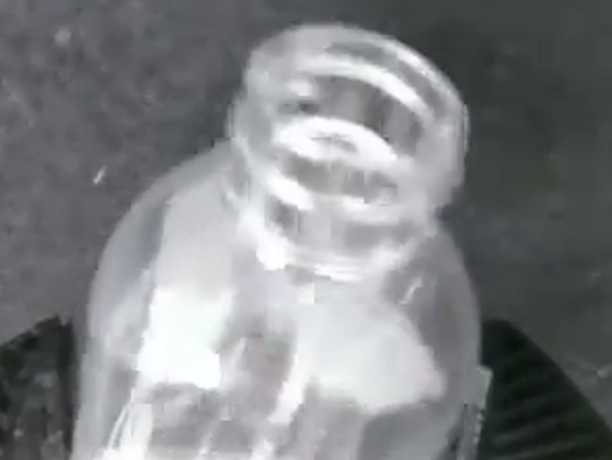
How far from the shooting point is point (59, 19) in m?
0.109

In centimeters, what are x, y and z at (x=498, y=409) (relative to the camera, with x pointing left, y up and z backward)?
(-2.1, -2.0, -11.3)

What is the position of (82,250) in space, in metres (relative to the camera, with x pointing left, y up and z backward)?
(0.033, -0.003, -0.137)

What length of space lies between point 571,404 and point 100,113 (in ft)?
0.214

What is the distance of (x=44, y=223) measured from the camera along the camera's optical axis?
134 millimetres

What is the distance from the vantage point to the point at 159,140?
0.120 m

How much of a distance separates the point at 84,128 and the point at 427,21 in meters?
0.046

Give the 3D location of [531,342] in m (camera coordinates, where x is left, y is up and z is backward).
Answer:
(-0.028, -0.014, -0.127)

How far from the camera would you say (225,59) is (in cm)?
11.0

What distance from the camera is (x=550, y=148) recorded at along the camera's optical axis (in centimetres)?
11.2

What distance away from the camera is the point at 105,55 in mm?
112

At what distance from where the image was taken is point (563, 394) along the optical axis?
11.5 cm

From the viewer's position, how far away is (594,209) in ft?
0.383

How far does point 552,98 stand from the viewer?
4.23 inches

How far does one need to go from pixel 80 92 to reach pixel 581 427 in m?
0.070

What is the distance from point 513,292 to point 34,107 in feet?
0.217

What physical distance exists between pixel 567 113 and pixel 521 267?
24mm
